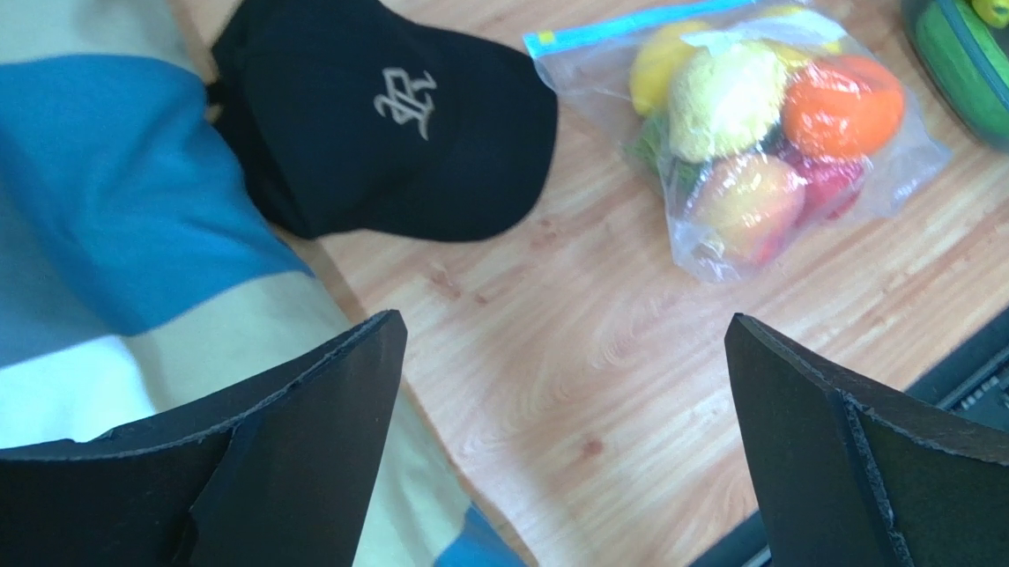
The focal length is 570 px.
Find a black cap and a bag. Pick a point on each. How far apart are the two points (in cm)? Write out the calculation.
Black cap: pixel (386, 123), depth ≈ 37.1 cm
Bag: pixel (754, 110), depth ≈ 36.1 cm
Offset in the image plane ≈ 23.6 cm
Depth offset = 37.1 - 36.1 = 1.0 cm
Total distance = √(offset in the image plane² + depth offset²) = √(23.6² + 1.0²) = 23.6 cm
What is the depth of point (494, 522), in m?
0.42
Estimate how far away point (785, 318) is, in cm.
46.7
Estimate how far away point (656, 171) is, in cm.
46.7
